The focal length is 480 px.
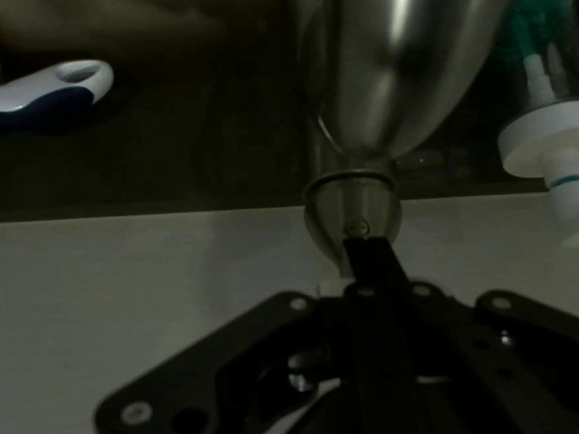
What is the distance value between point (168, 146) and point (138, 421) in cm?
30.5

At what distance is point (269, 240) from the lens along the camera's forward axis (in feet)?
1.159

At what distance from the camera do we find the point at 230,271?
13.74 inches

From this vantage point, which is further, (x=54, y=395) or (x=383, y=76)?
(x=54, y=395)

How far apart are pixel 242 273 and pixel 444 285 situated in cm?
14.3

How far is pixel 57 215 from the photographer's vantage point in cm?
36.2

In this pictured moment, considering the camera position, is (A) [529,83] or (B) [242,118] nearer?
(A) [529,83]

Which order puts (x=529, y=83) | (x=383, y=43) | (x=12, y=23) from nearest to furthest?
(x=383, y=43)
(x=529, y=83)
(x=12, y=23)

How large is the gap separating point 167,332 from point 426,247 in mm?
194

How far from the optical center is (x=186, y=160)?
14.35 inches

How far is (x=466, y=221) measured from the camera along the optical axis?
13.80 inches

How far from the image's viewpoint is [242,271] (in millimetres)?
349

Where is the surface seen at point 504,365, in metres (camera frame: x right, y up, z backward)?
(0.041, -0.028, -0.092)

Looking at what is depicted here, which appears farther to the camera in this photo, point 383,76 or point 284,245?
point 284,245

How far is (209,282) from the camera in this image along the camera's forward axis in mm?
348

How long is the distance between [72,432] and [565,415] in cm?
33.5

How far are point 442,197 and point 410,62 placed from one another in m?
0.279

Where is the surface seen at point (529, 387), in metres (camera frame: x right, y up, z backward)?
(0.042, -0.030, -0.084)

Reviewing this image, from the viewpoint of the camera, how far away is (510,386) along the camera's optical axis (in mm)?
85

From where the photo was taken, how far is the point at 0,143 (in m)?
0.369

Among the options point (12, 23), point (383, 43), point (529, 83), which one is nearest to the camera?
point (383, 43)

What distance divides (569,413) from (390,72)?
0.220 feet

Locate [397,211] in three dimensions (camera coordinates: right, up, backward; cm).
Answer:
(5.2, 0.3, -23.5)
